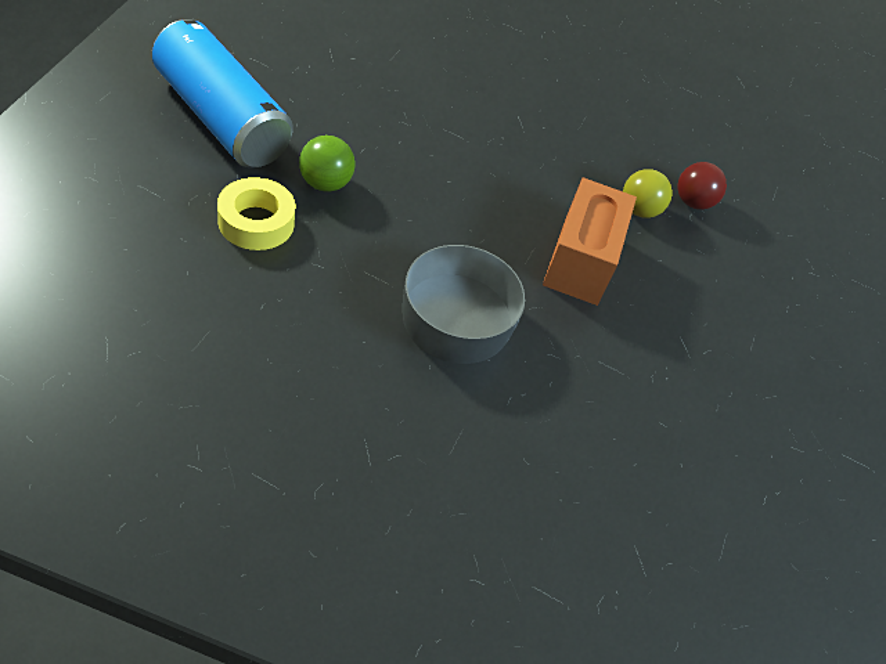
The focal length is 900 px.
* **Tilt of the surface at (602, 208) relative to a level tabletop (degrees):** 1
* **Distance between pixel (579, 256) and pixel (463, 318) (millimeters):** 96
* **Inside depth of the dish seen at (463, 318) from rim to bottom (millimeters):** 30
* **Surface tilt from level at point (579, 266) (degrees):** 90
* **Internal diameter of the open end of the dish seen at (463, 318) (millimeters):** 83
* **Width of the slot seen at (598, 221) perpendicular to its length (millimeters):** 22
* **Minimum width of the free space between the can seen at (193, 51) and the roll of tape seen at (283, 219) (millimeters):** 21
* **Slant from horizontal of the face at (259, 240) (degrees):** 90
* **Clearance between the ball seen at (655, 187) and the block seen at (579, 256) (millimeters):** 23
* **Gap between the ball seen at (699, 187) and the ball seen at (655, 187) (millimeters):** 15
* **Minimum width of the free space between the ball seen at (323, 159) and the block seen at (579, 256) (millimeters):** 167
